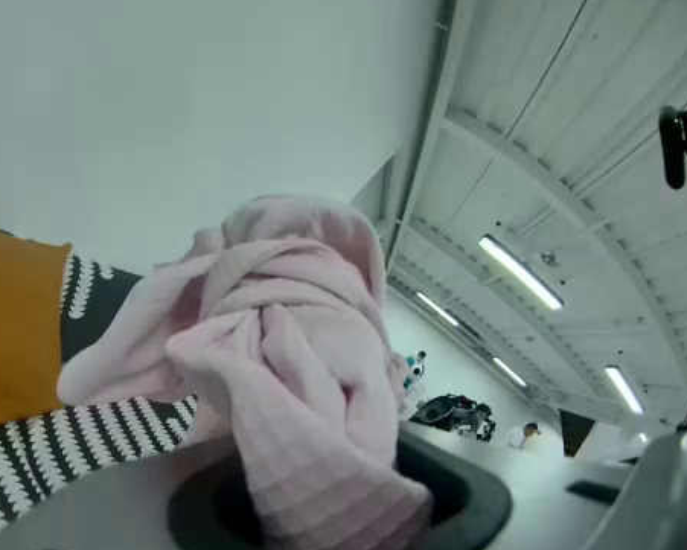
1. Which object lies further away from the lens, pixel column 447, row 265 or the pink cloth at column 299, row 380?
pixel column 447, row 265
2. Which object lies further away from the lens, pixel column 162, row 142 or pixel column 524, row 235?
pixel column 524, row 235
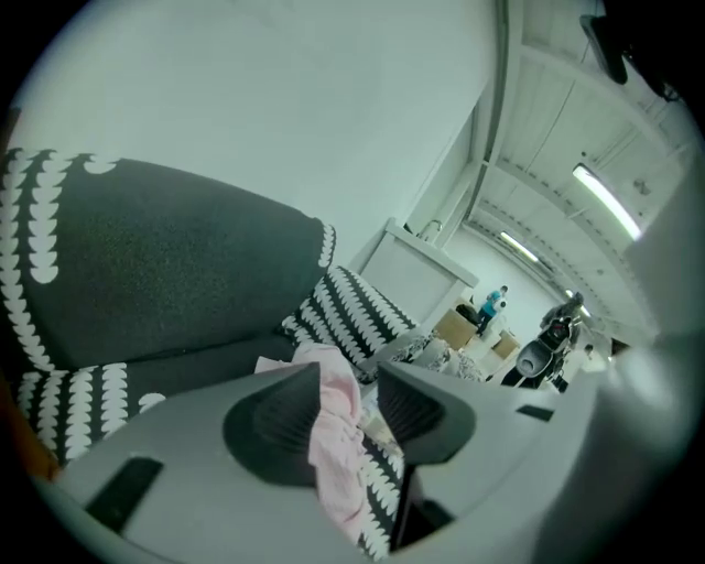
3. Which object lies further away from the lens, the cloth at column 337, row 435 or pixel column 217, row 199?
pixel column 217, row 199
4. Which object lies further away from the lens, pixel column 359, row 213 or pixel column 305, row 177?
pixel column 359, row 213
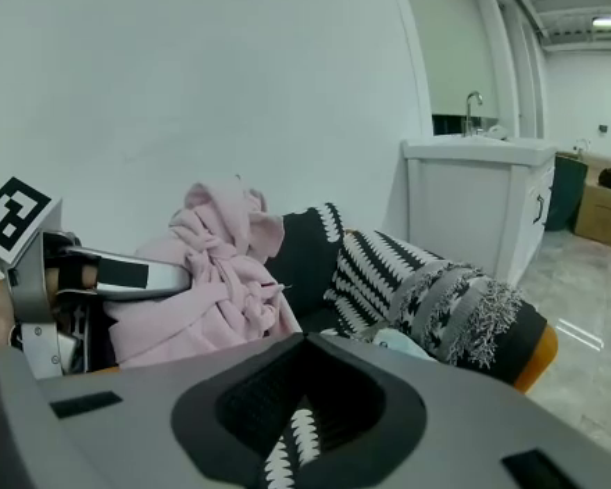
5. Which object lies further away from the lens, the cloth at column 224, row 268 or pixel column 168, row 345?
the cloth at column 224, row 268
6. Which object lies further away from the lens, pixel column 279, row 43 or the white cabinet at column 481, row 207?
the white cabinet at column 481, row 207
